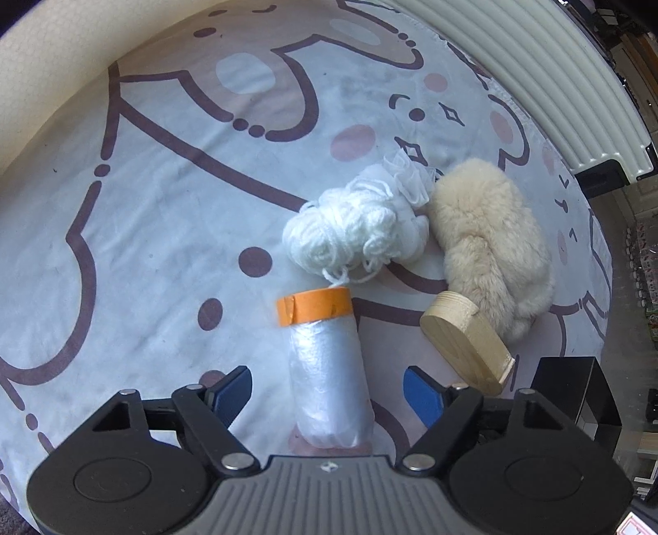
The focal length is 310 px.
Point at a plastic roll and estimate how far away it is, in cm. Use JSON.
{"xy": [334, 413], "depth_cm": 15.6}
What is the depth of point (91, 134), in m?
0.166
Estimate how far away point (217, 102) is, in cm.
19.8
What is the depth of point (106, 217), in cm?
16.6
